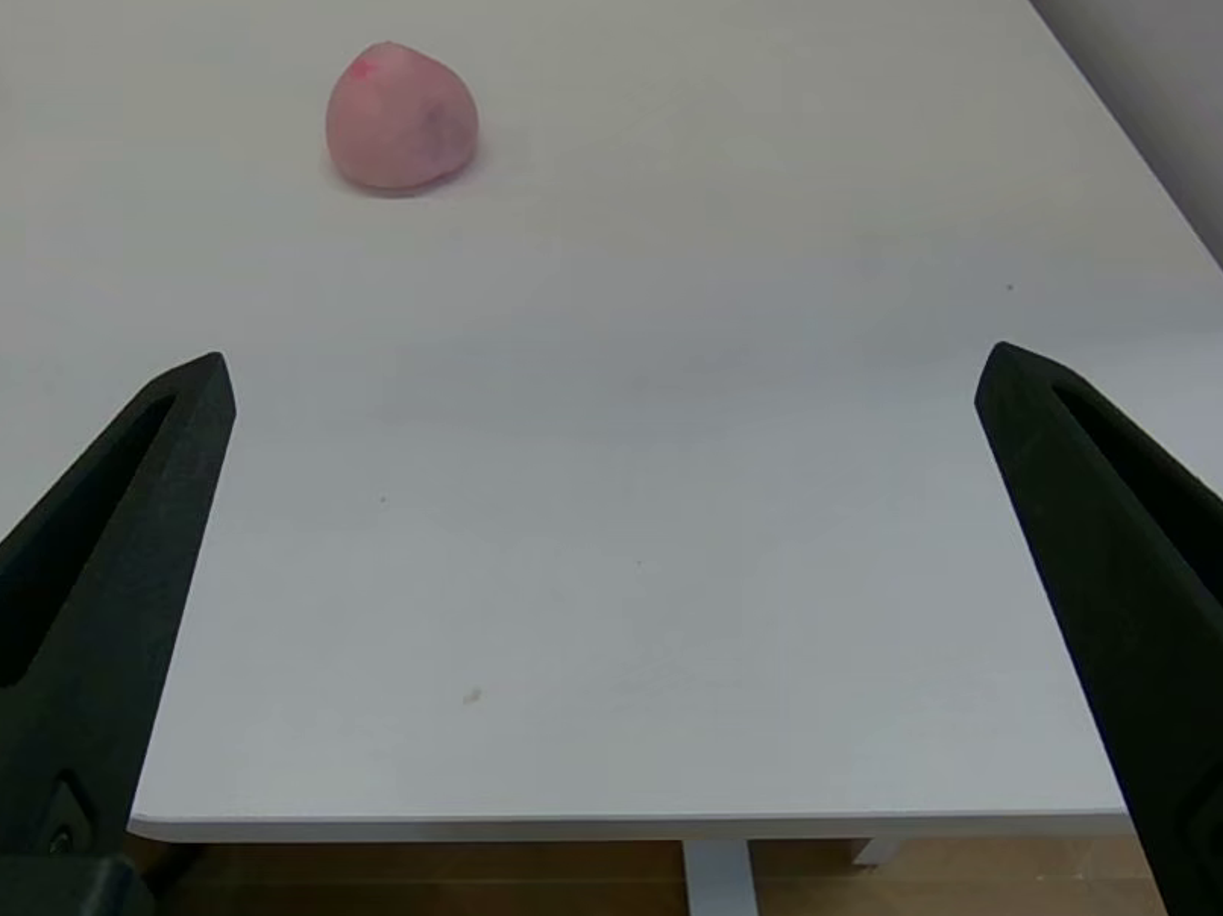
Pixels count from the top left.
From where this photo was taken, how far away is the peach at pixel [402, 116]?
40.3 centimetres
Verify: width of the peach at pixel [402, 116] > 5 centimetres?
Yes
